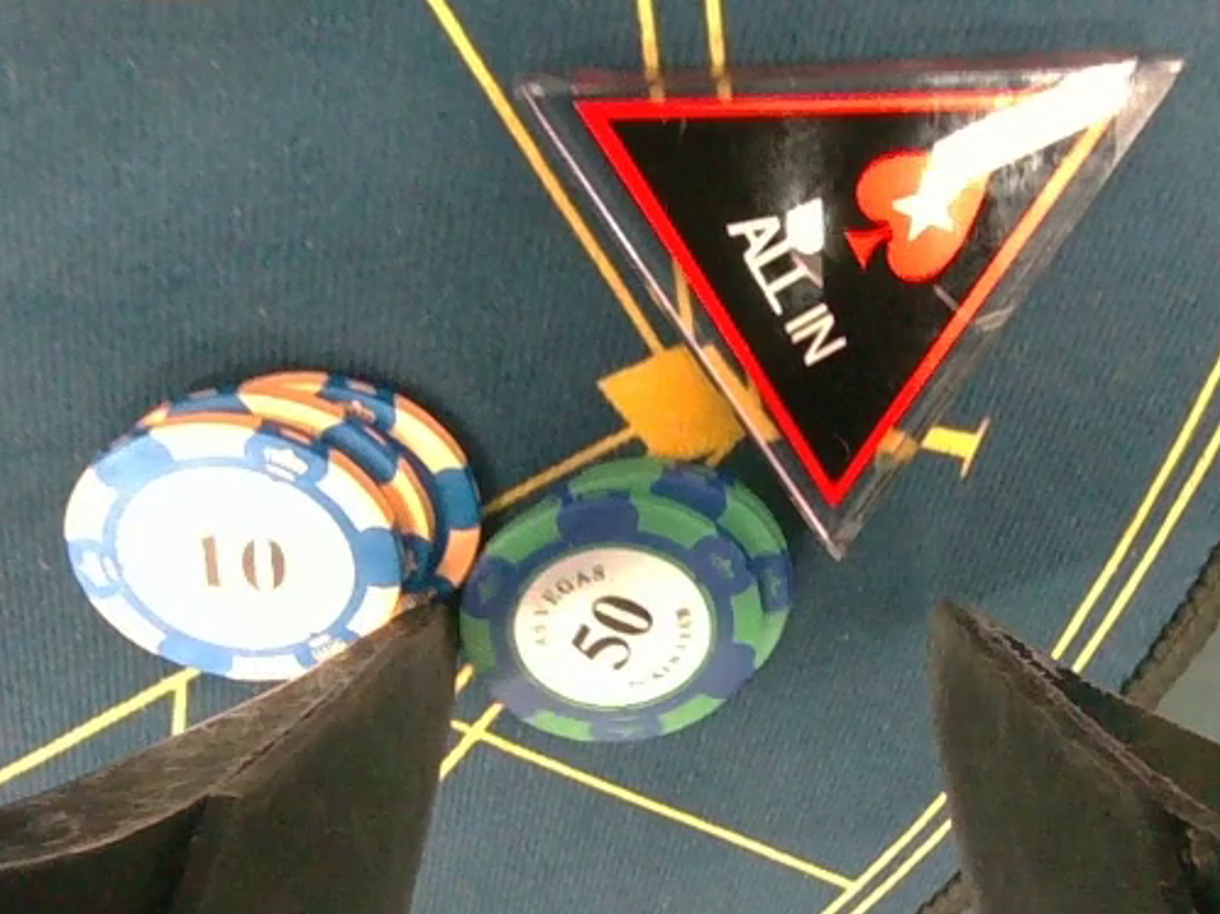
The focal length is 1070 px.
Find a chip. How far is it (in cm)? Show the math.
Pixel: (228, 521)
Opposite edges: (67, 548), (399, 548)
Span in pixels = 399 − 67 = 332 px
True span ≈ 4.0 cm
Distance from the camera = focal length × true span ÷ span in pixels = 1070 × 4.0 ÷ 332 = 12.9 cm
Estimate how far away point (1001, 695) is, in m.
0.114
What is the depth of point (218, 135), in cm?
11.6
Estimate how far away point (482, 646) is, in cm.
14.2
